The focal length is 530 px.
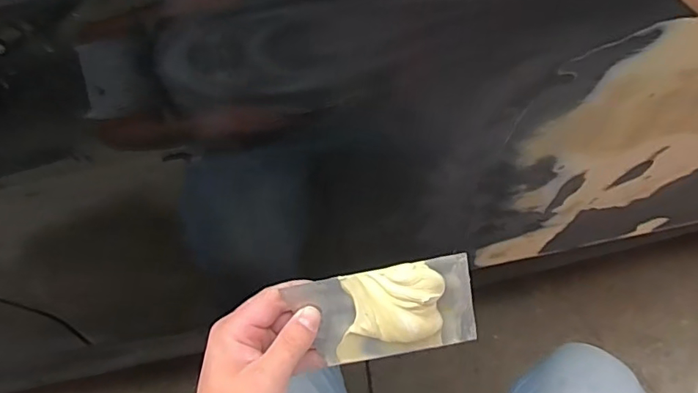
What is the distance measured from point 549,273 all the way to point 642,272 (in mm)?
217

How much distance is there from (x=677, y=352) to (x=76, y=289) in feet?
3.422

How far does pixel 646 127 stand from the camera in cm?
47.2

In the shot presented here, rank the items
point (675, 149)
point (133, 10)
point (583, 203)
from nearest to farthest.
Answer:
point (133, 10), point (675, 149), point (583, 203)

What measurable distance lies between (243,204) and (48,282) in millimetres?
265

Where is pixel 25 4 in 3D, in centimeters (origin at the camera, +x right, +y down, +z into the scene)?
(-15.8, -9.4, 25.7)

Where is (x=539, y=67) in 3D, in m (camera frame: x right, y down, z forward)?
(0.133, -0.090, 0.368)

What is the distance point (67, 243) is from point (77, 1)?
0.421 m

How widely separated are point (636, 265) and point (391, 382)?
60.0cm

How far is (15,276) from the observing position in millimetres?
573

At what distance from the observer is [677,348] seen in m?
1.005

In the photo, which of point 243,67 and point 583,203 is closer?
point 243,67

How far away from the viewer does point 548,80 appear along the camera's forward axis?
378 mm

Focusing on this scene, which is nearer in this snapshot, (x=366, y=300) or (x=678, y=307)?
(x=366, y=300)

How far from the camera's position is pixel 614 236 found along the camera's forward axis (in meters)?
0.789

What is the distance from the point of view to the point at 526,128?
0.423m

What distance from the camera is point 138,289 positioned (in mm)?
747

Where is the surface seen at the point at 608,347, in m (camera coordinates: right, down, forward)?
(0.488, 0.284, 0.990)

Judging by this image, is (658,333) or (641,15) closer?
(641,15)

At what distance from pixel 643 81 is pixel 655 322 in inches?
31.92

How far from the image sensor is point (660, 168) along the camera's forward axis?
568 millimetres

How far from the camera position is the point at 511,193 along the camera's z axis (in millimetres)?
544

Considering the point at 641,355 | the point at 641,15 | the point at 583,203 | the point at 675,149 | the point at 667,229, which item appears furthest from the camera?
the point at 641,355
